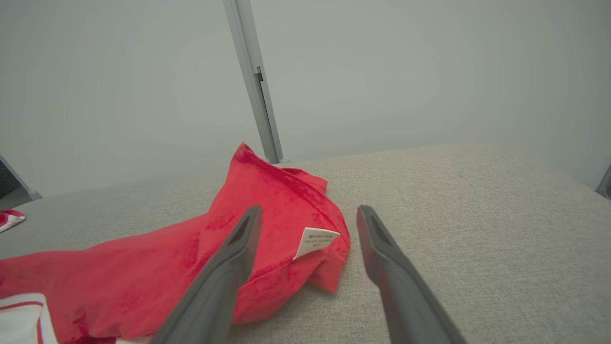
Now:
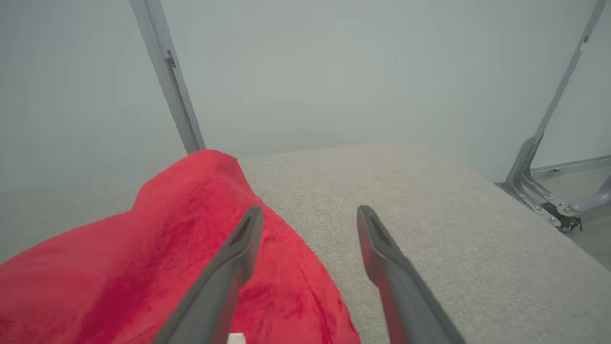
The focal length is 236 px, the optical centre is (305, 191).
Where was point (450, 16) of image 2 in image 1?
[533, 15]
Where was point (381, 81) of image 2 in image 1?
[455, 84]
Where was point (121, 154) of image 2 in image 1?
[212, 155]
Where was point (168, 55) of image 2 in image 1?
[257, 71]
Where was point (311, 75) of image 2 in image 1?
[383, 81]
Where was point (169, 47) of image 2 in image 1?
[258, 63]
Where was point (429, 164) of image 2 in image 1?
[515, 164]
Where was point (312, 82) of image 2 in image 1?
[384, 88]
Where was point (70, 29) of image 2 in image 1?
[182, 52]
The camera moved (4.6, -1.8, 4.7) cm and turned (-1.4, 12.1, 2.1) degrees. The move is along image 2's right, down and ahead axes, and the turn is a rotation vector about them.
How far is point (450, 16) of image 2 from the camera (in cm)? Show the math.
Same point in image 1: (533, 15)
Lens distortion: too large to triangulate
Depth by eye ≈ 53.8 cm
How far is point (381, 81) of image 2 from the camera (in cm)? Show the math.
Same point in image 1: (455, 84)
Lens distortion: small
Without the rotation = (455, 84) rotated by (1.4, -12.1, -2.1) degrees = (390, 84)
Disparity in x = 390 - 381 = 9 px, too small to triangulate
Depth by eye ≈ 61.0 cm
